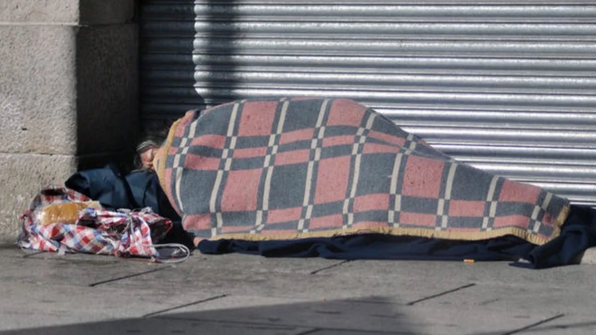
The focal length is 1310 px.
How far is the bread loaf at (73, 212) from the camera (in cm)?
681.6
